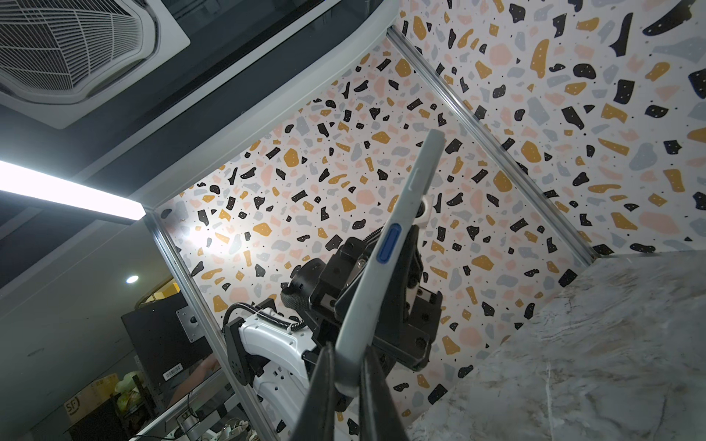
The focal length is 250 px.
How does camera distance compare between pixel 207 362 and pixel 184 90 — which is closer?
pixel 207 362

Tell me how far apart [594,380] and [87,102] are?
2363mm

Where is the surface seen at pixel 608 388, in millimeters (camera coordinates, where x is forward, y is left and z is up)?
(384, -404, -245)

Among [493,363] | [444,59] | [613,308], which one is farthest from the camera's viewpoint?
[444,59]

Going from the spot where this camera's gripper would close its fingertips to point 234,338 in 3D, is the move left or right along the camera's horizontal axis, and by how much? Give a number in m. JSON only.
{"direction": "left", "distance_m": 0.194}

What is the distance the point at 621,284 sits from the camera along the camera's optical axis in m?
0.541

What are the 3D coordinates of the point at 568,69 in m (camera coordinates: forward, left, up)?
(0.520, -0.466, 0.293)

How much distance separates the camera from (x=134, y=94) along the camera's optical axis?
1783 millimetres

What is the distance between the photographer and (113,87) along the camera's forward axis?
1.478 metres

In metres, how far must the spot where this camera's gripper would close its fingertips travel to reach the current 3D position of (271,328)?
0.316

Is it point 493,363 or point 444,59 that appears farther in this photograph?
point 444,59

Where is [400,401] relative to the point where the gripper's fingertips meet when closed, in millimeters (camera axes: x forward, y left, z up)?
(602, -148, -431)

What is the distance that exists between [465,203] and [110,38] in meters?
1.881

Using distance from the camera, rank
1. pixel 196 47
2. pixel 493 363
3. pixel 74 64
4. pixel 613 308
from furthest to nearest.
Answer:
pixel 196 47
pixel 74 64
pixel 493 363
pixel 613 308

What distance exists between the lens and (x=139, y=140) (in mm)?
1755

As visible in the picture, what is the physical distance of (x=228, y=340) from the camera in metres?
0.434

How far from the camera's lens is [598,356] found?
1.441 ft

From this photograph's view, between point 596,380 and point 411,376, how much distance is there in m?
0.416

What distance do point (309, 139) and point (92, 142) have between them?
6.176 ft

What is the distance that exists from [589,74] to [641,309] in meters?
0.432

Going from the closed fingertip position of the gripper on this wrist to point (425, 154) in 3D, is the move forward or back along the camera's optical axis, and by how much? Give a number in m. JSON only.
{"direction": "forward", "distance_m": 0.048}

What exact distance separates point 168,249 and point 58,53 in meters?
1.256

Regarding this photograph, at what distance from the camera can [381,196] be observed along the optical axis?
818 millimetres

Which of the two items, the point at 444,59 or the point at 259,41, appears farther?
the point at 259,41

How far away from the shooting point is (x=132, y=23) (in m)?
1.301

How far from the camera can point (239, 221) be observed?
32.39 inches

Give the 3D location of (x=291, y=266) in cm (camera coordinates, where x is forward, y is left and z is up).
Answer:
(78.9, 18.1, -14.1)
